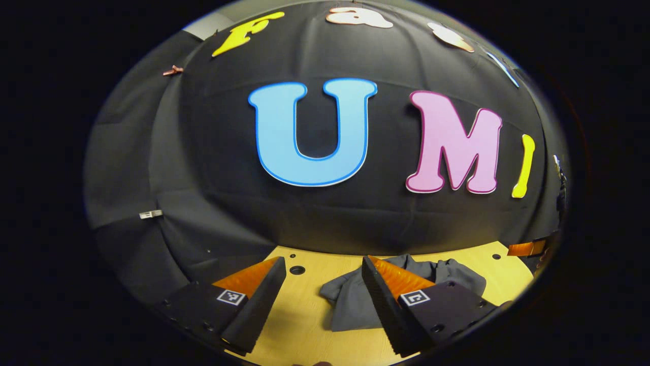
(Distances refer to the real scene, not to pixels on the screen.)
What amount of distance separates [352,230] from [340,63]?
54.9 centimetres

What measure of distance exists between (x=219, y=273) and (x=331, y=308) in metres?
0.532

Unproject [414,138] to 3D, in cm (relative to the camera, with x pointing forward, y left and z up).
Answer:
(34.3, -21.9, 13.6)

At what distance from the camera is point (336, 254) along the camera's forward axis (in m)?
0.578

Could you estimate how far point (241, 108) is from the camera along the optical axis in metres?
0.383

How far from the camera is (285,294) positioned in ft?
1.183

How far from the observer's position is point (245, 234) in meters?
0.581

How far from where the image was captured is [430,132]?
321mm

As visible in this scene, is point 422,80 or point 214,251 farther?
point 214,251

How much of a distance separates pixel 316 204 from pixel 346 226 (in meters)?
0.125

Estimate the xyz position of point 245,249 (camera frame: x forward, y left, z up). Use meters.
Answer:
(0.587, 0.339, -0.303)

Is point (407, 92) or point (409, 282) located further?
point (407, 92)

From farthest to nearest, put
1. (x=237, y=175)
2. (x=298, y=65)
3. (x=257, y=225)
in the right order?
(x=257, y=225) → (x=237, y=175) → (x=298, y=65)

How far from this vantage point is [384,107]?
0.332 m

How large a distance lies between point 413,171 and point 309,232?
0.387m

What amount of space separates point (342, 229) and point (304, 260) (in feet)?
0.691

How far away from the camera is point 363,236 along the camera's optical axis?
0.490 m

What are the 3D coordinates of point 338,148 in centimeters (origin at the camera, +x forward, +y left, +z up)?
(38.4, -3.2, 10.6)

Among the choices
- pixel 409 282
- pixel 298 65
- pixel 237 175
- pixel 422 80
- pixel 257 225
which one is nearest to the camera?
pixel 409 282

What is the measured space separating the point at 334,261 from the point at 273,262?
1.568ft

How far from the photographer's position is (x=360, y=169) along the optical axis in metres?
0.396

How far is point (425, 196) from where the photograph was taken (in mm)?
390

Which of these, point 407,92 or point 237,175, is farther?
point 237,175
